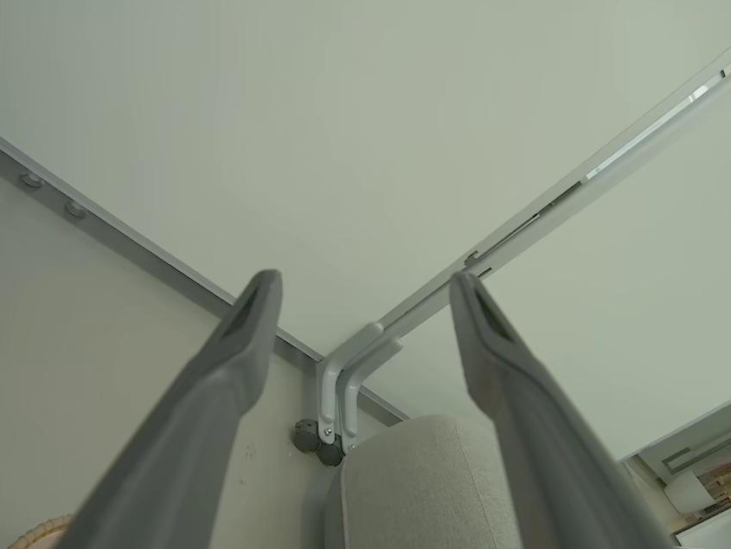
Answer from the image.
If I'm looking through this camera, how far away is the seat near (x=420, y=500)?
Answer:
That's 60.4 cm.
How far would I have to move to get from the seat near (x=420, y=500) to the spot at pixel (x=593, y=101) in a straight line?
Answer:
I get 69.3 cm.
Checking: how far is the spot at pixel (x=101, y=113) from my camera right now?
Answer:
I'd say 63.0 cm.
I wonder if the spot at pixel (x=179, y=400) is further away from the camera than the spot at pixel (x=240, y=101). (yes/no)
Answer:
no
In this photo, does the spot at pixel (x=593, y=101) lie less than 200 cm from the point the shot was taken from? (yes/no)
Answer:
yes
Which one's nearer, the spot at pixel (x=357, y=324) or the spot at pixel (x=30, y=67)?
Answer:
Should be the spot at pixel (x=30, y=67).
Please report the distance between the lens and the spot at pixel (x=59, y=82).
Answer:
59.9 cm from the camera.
